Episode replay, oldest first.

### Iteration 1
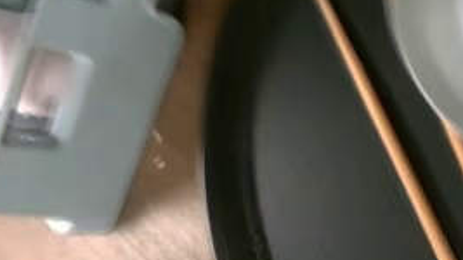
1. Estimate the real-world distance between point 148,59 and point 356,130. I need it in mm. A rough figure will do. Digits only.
151
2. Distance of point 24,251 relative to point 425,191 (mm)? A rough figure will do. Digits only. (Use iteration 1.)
361

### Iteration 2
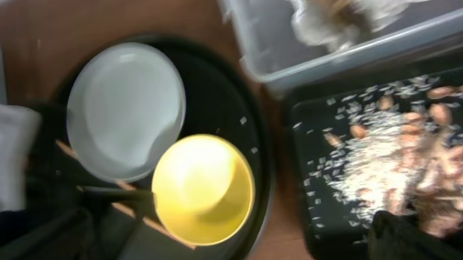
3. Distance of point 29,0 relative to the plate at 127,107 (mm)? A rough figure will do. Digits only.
300
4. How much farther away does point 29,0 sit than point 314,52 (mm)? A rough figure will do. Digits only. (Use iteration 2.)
153
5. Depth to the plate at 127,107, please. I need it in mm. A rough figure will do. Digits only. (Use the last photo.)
423
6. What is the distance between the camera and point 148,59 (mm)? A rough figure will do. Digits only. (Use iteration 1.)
369
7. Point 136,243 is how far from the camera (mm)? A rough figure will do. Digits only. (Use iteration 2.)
402
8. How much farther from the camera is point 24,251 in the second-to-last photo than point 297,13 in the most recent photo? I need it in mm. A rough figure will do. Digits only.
135
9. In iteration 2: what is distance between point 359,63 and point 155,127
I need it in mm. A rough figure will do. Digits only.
266
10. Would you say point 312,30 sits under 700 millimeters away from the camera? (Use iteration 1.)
Yes
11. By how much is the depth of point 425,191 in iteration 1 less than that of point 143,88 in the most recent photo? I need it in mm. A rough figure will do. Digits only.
158
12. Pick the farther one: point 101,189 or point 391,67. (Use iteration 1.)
point 101,189
